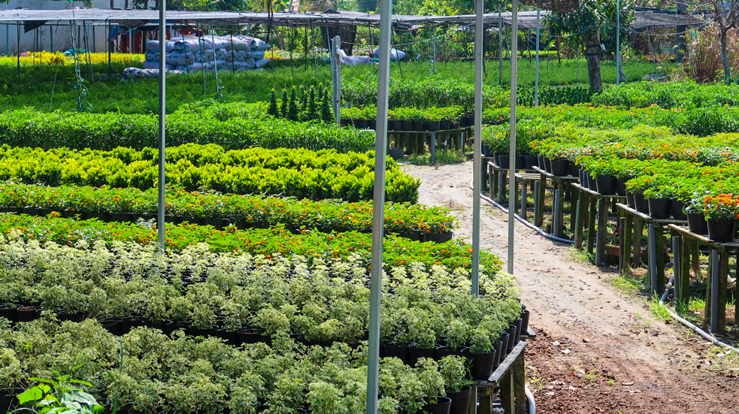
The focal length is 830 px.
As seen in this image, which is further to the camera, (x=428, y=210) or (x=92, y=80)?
(x=92, y=80)

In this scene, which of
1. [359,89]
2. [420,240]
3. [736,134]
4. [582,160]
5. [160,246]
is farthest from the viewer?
[359,89]

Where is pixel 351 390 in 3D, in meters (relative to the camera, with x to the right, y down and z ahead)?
(-0.09, 0.89, 4.01)

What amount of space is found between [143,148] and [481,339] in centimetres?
1140

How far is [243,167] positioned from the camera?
11943mm

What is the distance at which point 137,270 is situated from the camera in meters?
6.45

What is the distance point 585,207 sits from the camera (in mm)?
11285

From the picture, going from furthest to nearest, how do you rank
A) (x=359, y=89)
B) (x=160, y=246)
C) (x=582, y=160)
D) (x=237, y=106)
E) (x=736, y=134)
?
(x=359, y=89) → (x=237, y=106) → (x=736, y=134) → (x=582, y=160) → (x=160, y=246)

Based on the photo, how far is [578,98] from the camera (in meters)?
24.1

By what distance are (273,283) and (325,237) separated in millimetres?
1765

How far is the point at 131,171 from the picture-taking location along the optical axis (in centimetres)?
1177

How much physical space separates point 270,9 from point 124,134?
1012cm

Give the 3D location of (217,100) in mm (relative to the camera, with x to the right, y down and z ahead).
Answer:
(-4583, -3220, 24993)

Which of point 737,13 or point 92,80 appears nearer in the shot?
point 92,80

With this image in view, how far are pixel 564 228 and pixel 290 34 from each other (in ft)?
81.3

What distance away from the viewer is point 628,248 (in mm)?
9915

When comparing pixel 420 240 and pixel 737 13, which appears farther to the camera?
pixel 737 13

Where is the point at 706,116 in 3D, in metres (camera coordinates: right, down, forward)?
(6.71, -1.80, 16.49)

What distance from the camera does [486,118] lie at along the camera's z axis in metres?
19.1

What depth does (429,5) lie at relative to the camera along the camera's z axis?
4853 centimetres

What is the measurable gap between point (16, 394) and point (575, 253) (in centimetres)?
821

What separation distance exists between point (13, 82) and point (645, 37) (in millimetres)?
29551

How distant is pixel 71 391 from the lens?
363 cm
